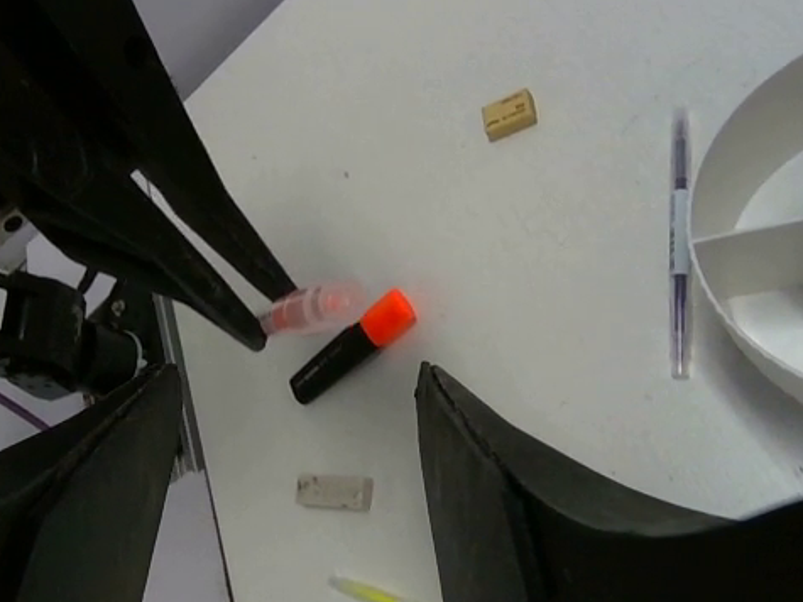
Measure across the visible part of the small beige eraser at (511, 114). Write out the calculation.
Actual span ≈ 3.3 cm
Opposite edges: (485, 126), (533, 105)
Span in the image = √((533 - 485)² + (126 - 105)²) = 52 px
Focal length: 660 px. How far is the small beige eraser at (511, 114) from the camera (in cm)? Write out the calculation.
Depth = focal length × actual span / span in the image = 660 × 3.3 / 52 = 41.9 cm
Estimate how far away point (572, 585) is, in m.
0.06
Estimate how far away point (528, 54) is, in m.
0.45
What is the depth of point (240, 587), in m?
0.46
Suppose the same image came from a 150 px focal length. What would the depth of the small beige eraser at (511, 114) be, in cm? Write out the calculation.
Depth = focal length × actual span / span in the image = 150 × 3.3 / 52 = 9.5 cm
